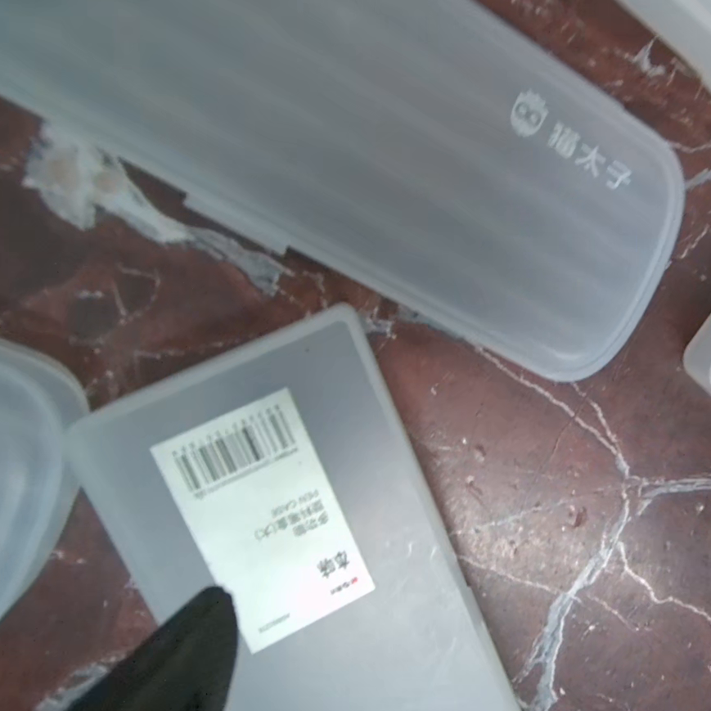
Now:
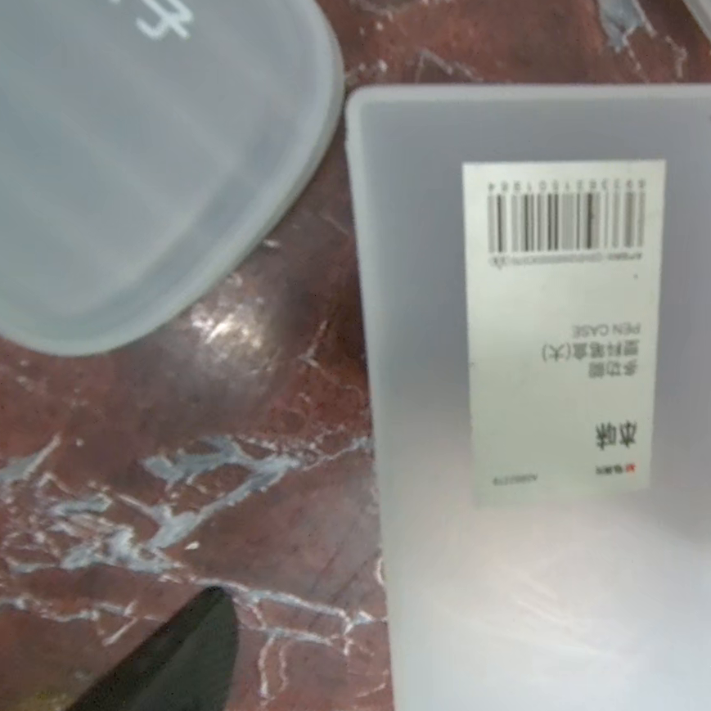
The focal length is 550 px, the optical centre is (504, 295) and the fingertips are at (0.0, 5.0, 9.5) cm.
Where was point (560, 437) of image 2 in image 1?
[293, 582]
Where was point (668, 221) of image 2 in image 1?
[306, 421]
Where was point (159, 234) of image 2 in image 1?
out of view
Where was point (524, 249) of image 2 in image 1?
[213, 480]
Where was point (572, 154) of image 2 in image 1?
[221, 410]
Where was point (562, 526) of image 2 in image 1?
[326, 637]
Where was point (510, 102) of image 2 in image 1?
[167, 397]
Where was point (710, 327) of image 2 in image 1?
[370, 468]
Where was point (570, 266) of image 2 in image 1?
[250, 476]
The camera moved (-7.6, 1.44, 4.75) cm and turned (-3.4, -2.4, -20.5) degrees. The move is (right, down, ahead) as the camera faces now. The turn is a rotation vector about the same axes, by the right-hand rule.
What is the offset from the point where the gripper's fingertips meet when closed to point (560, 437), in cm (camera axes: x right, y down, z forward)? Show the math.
In image 1: (293, 582)
Lens distortion: small
Without the rotation = (293, 582) rotated by (3.4, 2.4, 20.5) degrees = (246, 455)
Disparity in x = 246 - 560 = -314 px
Pixels from centre = 246 - 504 = -258 px
Depth = (focal length * move right - pixels from centre * move ahead) / disparity = (550 * (-7.6) - (-258) * 4.75) / (-314) = (-4180 - (-1225.5)) / (-314) = -2954.5 / (-314) = 9.4 cm
Right of the camera = (x - centre x) * depth / focal length = (560 - 504) * 9.4 / 550 = 1.0 cm
Down from the camera = (y - centre y) * depth / focal length = (437 - 295) * 9.4 / 550 = 2.4 cm
From the fingertips = (right, down, depth) - fingertips = (1.0, 2.4, 9.4) - (0.0, 5.0, 9.5) = (1.0, -2.6, -0.1) cm
Would closing now pinch that exact spot? no
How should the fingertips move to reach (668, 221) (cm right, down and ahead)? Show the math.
In image 1: (306, 421)
Lens distortion: small
Without the rotation = (306, 421) rotated by (3.4, 2.4, 20.5) degrees = (308, 315)
Disparity in x = 308 - 668 = -360 px
Pixels from centre = 308 - 504 = -196 px
Depth = (focal length * move right - pixels from centre * move ahead) / disparity = (550 * (-7.6) - (-196) * 4.75) / (-360) = (-4180 - (-931)) / (-360) = -3249 / (-360) = 9.0 cm
Right of the camera = (x - centre x) * depth / focal length = (668 - 504) * 9.0 / 550 = 2.7 cm
Down from the camera = (y - centre y) * depth / focal length = (221 - 295) * 9.0 / 550 = -1.2 cm
From the fingertips = (right, down, depth) - fingertips = (2.7, -1.2, 9.0) - (0.0, 5.0, 9.5) = (2.7, -6.2, -0.5) cm
Would closing now pinch that exact spot? no
